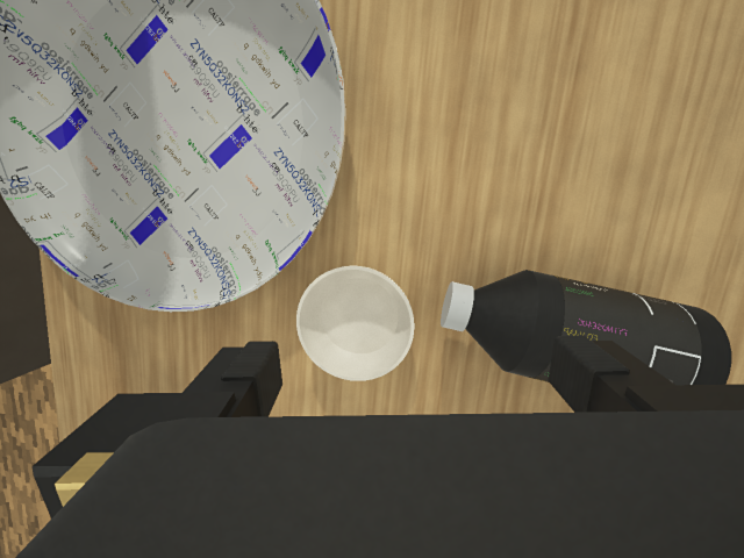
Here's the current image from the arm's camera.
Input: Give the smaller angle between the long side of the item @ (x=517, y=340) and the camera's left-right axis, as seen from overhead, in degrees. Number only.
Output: 12
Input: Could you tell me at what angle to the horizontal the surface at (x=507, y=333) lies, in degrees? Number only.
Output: 36
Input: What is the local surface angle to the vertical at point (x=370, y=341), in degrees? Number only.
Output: 90
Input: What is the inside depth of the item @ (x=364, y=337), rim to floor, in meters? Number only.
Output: 0.021
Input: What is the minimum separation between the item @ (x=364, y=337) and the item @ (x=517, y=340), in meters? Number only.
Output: 0.018
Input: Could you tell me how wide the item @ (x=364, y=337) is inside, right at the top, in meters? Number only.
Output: 0.079
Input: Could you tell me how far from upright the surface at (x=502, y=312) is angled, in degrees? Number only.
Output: 50
